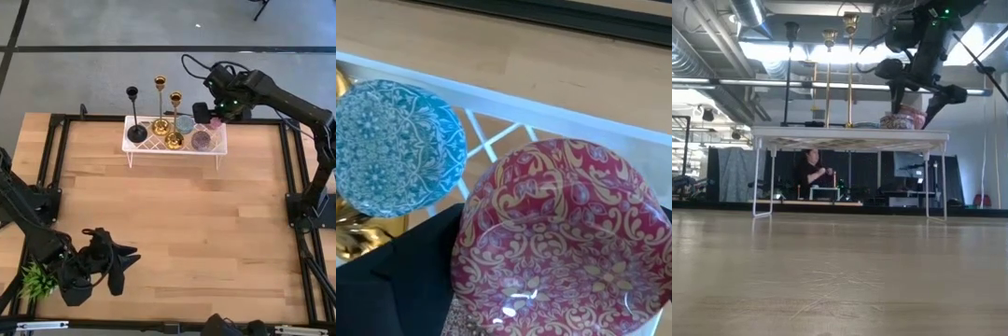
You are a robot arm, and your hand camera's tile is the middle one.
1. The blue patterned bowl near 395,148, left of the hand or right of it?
left
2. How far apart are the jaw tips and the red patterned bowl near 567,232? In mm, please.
28
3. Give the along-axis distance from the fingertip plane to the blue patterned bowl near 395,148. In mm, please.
28
